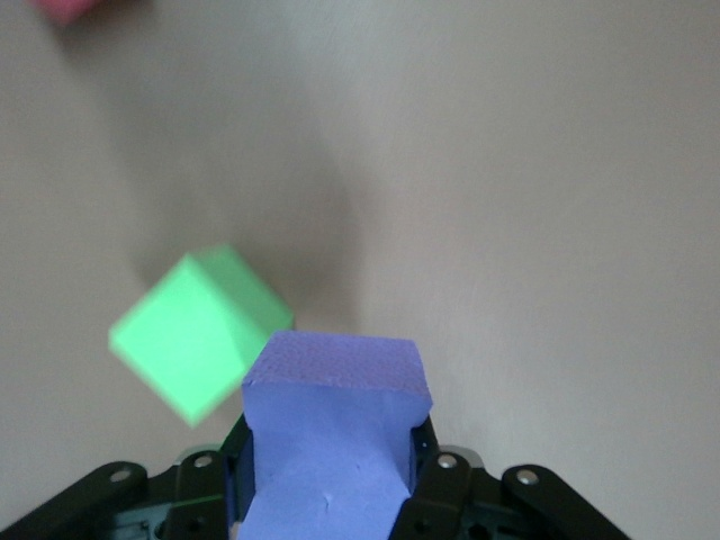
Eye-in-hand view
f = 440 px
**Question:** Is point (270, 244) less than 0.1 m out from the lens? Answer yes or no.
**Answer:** No

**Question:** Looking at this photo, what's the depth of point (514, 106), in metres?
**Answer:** Point (514, 106) sits about 0.252 m away.

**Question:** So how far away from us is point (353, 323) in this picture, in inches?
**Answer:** It's 10.9 in away.

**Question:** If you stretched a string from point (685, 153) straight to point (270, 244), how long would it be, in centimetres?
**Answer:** Looks like 25.4 cm.

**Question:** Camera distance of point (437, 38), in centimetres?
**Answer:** Close to 24.7 cm.

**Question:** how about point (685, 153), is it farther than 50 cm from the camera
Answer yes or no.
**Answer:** No

